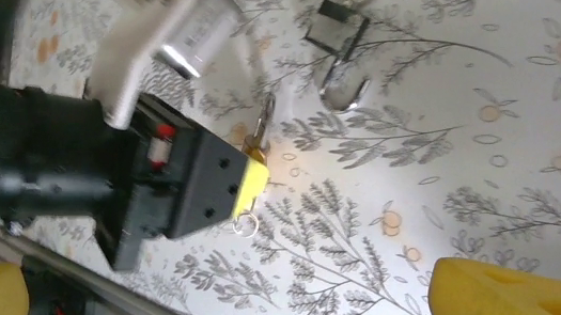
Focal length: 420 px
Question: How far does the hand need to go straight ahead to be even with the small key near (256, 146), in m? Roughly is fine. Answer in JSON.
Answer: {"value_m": 0.18}

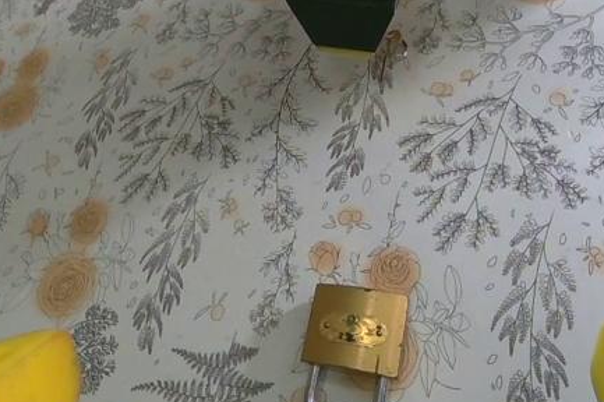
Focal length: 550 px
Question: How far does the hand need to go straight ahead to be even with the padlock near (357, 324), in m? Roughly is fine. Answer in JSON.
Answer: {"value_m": 0.13}

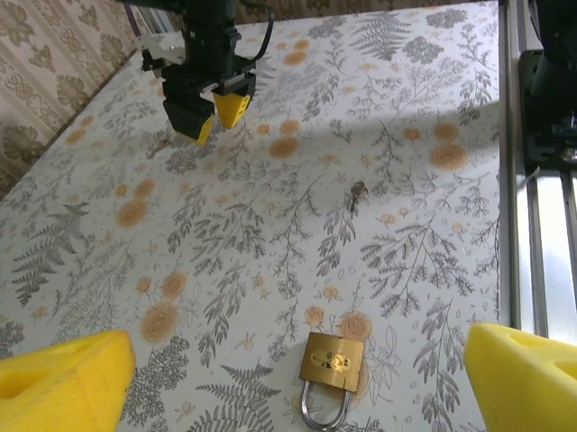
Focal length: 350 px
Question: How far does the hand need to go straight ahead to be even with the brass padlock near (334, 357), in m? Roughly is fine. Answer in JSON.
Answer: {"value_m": 0.14}

